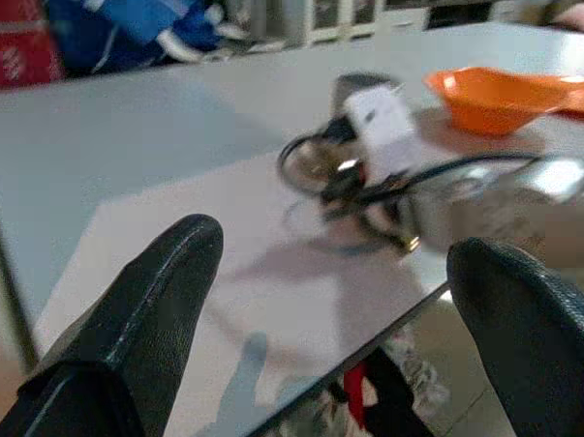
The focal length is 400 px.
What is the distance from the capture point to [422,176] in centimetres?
26.0

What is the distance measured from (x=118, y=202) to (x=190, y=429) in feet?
0.831

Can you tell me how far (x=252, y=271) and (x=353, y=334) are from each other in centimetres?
9.5

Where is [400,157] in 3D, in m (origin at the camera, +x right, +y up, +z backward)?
(0.086, 0.048, -0.307)

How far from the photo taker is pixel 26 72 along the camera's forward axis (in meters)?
0.680

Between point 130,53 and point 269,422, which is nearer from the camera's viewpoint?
point 269,422

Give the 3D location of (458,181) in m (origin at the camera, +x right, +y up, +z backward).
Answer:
(0.107, 0.024, -0.249)

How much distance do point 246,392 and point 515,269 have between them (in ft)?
0.633

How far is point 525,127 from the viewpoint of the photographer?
0.592 metres

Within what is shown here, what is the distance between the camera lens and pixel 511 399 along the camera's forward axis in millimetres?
76

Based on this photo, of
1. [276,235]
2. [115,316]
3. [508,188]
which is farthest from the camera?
[276,235]

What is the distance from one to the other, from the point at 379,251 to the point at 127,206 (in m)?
0.245

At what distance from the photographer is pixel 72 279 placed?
0.998ft

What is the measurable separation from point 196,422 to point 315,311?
10.7 centimetres

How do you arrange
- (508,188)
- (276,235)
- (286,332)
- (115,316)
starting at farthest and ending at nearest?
(276,235)
(286,332)
(508,188)
(115,316)

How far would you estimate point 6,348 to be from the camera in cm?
22.9

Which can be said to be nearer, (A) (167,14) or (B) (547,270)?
(B) (547,270)

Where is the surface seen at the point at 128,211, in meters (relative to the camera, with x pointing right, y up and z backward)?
(-0.157, 0.007, -0.382)

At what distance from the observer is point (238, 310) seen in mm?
280

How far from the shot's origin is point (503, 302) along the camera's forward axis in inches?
3.06

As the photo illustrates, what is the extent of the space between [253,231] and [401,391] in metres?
0.646

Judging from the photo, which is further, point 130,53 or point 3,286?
point 130,53

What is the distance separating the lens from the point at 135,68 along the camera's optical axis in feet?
2.815
